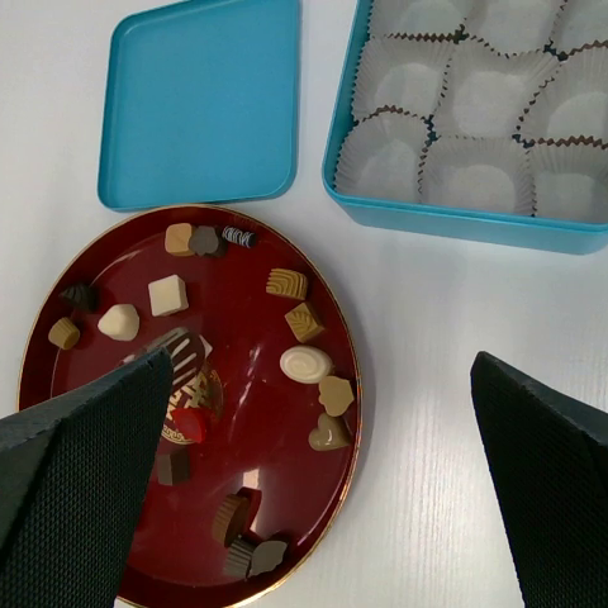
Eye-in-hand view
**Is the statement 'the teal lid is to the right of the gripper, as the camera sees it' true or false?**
false

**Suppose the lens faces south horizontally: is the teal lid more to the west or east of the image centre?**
east

